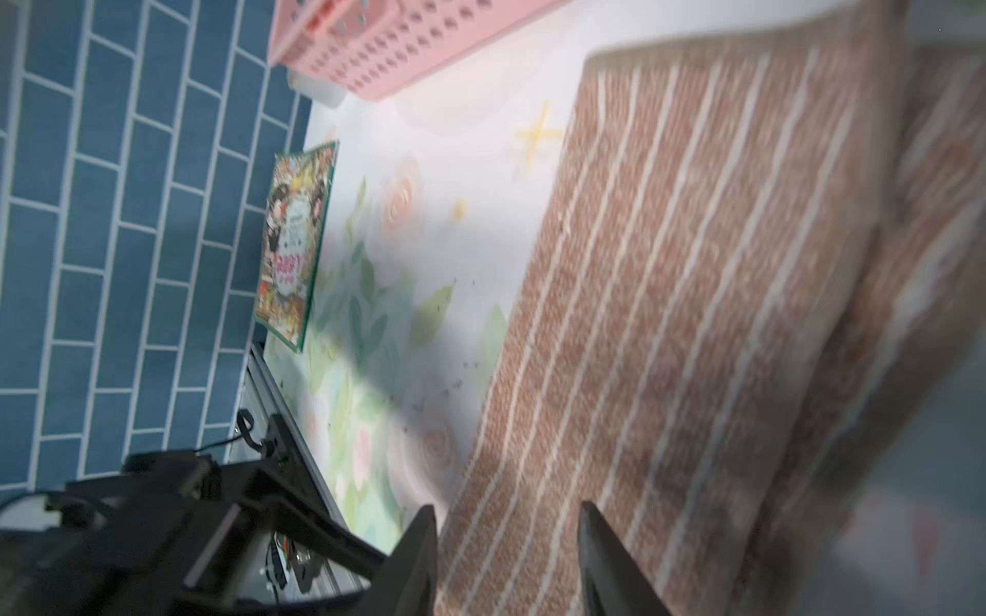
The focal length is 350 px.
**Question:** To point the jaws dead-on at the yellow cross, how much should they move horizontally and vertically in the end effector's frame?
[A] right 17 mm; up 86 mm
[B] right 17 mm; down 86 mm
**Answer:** [A]

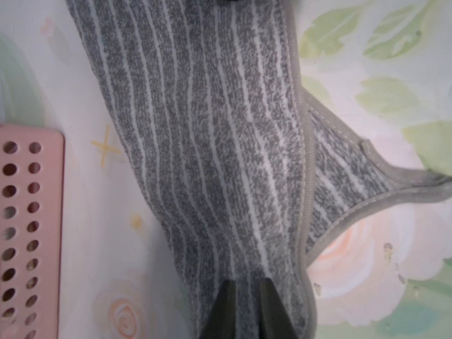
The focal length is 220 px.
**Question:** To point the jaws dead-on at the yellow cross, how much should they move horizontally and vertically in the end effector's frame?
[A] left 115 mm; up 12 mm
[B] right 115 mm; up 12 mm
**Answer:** [A]

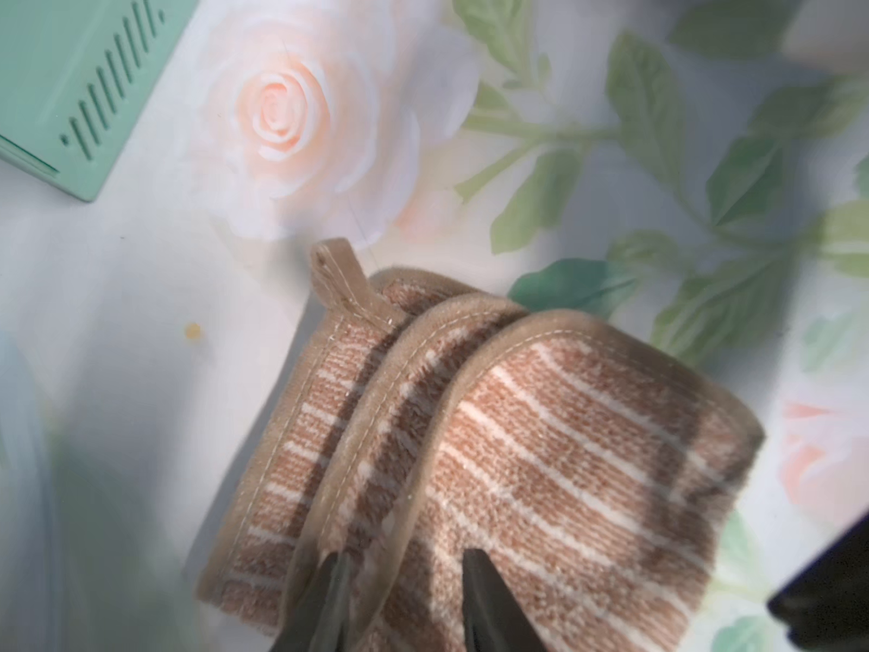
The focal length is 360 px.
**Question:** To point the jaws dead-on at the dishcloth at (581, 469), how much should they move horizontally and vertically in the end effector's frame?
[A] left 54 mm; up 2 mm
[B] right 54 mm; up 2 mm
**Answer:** [B]

